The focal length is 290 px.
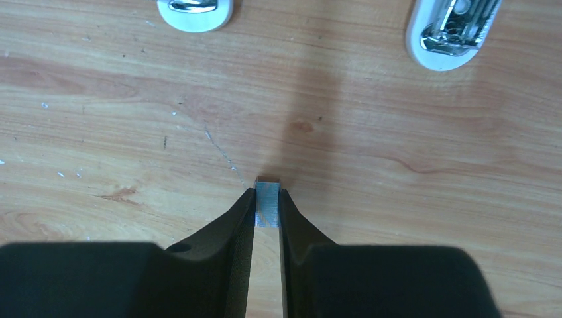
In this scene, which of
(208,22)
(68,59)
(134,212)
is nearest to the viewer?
(208,22)

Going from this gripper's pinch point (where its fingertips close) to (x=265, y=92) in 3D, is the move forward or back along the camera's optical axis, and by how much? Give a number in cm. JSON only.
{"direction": "back", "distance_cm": 1.8}

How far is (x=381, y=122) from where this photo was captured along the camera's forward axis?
5.17 inches

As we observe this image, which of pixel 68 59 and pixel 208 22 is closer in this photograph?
pixel 208 22

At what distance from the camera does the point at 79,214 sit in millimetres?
173

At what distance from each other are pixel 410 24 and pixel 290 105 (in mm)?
58

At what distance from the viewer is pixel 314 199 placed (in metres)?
0.15

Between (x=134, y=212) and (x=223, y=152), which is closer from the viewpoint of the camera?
(x=223, y=152)

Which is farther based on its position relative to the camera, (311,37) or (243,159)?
(243,159)

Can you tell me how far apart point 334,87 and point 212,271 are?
99 mm

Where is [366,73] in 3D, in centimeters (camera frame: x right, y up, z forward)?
(3.8, 3.6, 12.3)

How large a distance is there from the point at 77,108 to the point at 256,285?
144mm

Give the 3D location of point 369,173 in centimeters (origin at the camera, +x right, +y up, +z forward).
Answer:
(4.5, -0.8, 14.2)

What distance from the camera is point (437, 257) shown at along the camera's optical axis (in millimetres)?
33

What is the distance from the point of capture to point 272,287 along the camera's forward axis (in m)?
0.18

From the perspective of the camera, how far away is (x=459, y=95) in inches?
4.83

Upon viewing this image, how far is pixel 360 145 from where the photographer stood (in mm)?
137

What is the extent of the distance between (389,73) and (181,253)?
0.11 metres

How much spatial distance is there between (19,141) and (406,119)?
0.20 meters

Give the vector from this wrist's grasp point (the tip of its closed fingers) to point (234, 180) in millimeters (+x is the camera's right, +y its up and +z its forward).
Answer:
(-18, 7, 2)

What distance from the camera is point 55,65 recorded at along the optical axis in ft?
0.45

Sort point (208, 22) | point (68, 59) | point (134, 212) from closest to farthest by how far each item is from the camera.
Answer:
point (208, 22)
point (68, 59)
point (134, 212)

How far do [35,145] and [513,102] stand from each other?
239 millimetres

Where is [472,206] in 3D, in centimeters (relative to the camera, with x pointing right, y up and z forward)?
(9.9, -2.5, 14.4)

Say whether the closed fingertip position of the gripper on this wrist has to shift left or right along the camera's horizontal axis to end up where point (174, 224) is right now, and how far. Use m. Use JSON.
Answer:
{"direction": "left", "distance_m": 0.055}

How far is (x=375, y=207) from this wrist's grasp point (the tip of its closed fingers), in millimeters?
57

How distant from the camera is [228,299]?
6.8cm
